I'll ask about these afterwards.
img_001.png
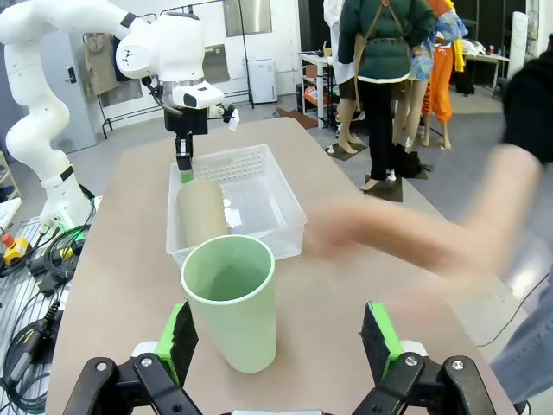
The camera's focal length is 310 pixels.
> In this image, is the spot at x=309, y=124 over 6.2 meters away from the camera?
No
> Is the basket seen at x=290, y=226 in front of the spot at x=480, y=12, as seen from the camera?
Yes
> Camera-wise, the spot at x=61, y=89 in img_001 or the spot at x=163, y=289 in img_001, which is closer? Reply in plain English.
The spot at x=163, y=289 in img_001 is nearer the lens.
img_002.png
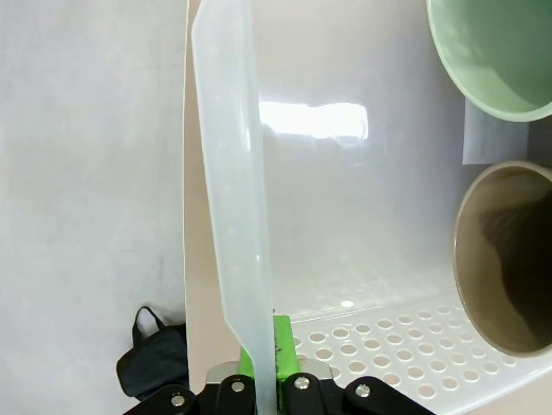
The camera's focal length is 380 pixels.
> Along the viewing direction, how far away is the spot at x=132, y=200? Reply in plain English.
It's about 1.14 meters away.
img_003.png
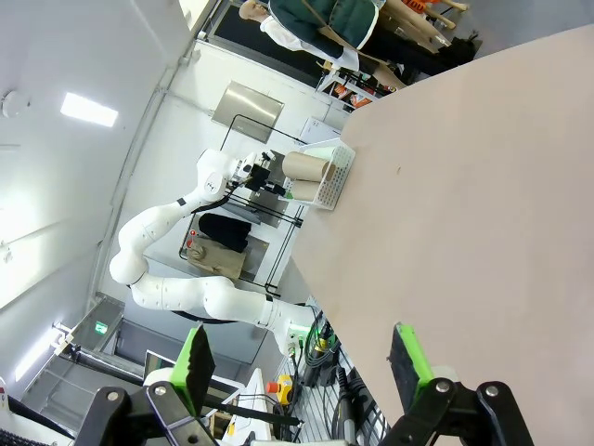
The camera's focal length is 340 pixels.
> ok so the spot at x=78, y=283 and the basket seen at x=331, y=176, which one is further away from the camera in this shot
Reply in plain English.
That's the spot at x=78, y=283.
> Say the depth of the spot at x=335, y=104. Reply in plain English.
Close to 4.23 meters.
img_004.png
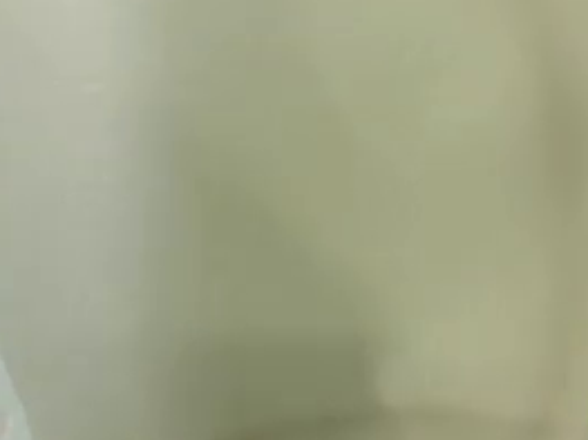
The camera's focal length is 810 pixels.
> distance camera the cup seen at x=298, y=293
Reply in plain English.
The depth is 0.06 meters.
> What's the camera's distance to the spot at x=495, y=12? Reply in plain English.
I'd estimate 0.06 meters.
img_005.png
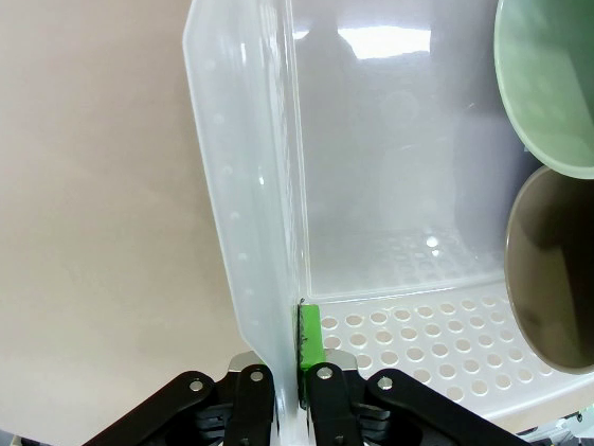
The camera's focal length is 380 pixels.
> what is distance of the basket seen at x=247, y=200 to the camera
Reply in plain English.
I'd estimate 0.08 meters.
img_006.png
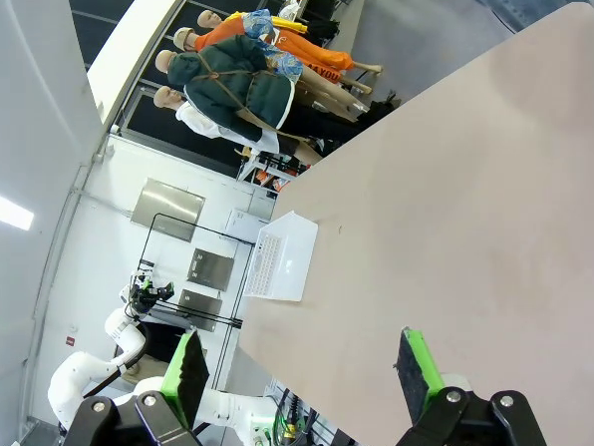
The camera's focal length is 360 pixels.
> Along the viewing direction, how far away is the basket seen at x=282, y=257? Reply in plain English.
The camera is 0.87 meters from the basket seen at x=282, y=257.
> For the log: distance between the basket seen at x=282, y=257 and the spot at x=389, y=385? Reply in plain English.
Just about 0.48 meters.
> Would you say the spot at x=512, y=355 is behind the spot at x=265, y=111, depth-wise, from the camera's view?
No
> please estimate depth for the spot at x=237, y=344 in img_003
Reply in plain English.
It's 4.39 meters away.
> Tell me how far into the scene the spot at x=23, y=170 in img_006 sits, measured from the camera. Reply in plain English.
Close to 2.29 meters.
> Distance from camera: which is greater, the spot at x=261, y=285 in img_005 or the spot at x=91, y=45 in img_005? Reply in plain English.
The more distant is the spot at x=91, y=45 in img_005.
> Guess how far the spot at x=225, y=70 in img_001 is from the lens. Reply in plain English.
Approximately 3.65 meters.
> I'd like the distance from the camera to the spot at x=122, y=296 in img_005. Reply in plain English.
0.19 meters, roughly.
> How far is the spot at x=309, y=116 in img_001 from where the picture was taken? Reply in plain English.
Estimated at 3.31 meters.
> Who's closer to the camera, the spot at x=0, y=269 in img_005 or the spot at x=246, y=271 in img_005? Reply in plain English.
The spot at x=246, y=271 in img_005.
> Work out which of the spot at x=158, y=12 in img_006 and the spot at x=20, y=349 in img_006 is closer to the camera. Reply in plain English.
Closer: the spot at x=20, y=349 in img_006
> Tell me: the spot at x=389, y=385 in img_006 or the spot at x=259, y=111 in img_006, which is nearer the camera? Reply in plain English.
Going with the spot at x=389, y=385 in img_006.
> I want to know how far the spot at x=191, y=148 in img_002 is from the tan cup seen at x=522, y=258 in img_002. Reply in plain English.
It comes to 0.20 meters.
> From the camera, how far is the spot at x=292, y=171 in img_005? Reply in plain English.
Its depth is about 0.16 meters.
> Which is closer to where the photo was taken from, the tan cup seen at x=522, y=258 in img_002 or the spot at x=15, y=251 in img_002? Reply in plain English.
Closer: the tan cup seen at x=522, y=258 in img_002
